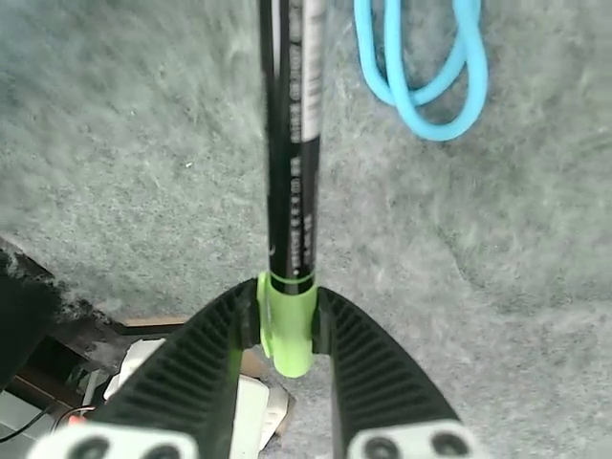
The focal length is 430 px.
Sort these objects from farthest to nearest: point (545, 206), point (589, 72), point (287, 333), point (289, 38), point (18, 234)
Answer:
1. point (18, 234)
2. point (545, 206)
3. point (589, 72)
4. point (287, 333)
5. point (289, 38)

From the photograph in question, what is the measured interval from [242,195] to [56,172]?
8.4 centimetres

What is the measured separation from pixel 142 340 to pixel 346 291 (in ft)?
0.412

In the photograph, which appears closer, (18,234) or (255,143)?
(255,143)

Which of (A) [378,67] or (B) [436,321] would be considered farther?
(B) [436,321]

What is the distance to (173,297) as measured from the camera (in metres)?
0.232

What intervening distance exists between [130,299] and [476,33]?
8.13 inches

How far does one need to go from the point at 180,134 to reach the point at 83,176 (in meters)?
0.053

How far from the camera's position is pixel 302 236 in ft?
0.349

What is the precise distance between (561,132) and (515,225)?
0.043 metres

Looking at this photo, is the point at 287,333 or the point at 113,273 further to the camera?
the point at 113,273

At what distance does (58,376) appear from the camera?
42.2cm

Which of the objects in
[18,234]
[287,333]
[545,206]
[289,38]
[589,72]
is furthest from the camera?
[18,234]

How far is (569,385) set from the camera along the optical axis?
0.800ft

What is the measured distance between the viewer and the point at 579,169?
17.1 centimetres

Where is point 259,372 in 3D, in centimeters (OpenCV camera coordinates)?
(-3.2, 8.4, 25.4)

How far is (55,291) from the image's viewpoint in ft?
0.748

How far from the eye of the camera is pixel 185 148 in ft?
0.590

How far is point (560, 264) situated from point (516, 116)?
0.078 metres

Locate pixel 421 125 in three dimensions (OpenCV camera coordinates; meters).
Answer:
(0.039, -0.038, 0.158)

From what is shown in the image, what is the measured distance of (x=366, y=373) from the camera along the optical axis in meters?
0.094

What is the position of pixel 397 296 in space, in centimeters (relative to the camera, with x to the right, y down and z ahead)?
(4.2, 3.3, 21.6)

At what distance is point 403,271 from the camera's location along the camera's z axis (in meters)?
0.206
